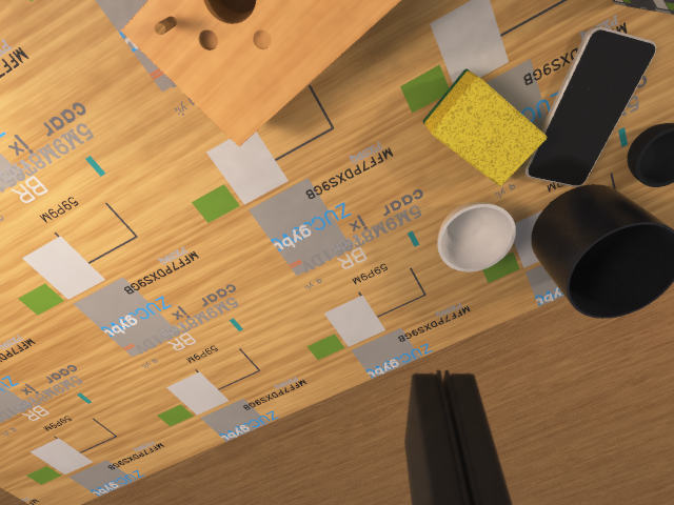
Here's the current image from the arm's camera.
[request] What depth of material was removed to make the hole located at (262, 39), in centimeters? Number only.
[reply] 0.4
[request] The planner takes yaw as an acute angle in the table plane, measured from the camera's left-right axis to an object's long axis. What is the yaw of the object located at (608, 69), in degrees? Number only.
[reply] 77
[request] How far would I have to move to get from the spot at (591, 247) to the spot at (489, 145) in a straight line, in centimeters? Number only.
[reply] 21.2
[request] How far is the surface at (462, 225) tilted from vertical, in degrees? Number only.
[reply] 90
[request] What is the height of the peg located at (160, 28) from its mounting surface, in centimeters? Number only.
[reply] 3.5
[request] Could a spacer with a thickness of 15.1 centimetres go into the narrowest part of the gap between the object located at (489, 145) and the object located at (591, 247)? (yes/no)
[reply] No
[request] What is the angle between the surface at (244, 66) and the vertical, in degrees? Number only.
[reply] 90
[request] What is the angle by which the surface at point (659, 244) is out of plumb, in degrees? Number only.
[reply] 0
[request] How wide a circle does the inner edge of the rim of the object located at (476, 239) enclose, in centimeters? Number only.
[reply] 7.3
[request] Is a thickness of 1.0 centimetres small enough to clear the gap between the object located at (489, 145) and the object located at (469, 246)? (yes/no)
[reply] Yes
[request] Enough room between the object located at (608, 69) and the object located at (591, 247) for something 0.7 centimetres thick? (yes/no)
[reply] No
